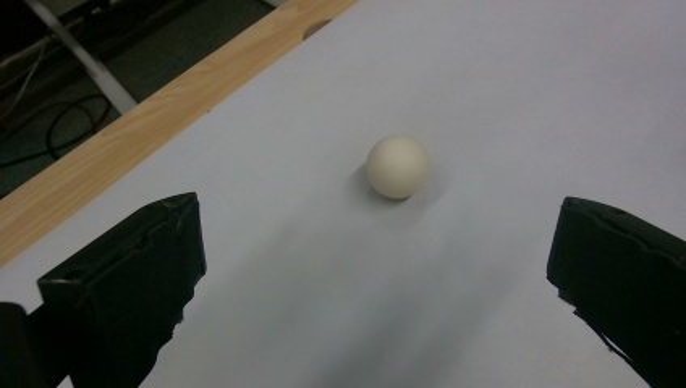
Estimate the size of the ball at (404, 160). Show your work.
Real span ≈ 4.1 cm
Opposite edges: (374, 191), (421, 144)
Apparent span = sqrt((421 - 374)^2 + (191 - 144)^2) = 66 px
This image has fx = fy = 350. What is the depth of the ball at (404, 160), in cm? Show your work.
Depth = focal length * real span / apparent span = 350 * 4.1 / 66 = 21.7 cm
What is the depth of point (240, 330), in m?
0.206
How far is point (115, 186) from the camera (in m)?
0.277
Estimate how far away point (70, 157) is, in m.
0.333
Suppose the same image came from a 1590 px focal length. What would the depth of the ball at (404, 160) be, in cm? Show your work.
Depth = focal length * real span / apparent span = 1590 * 4.1 / 66 = 98.8 cm
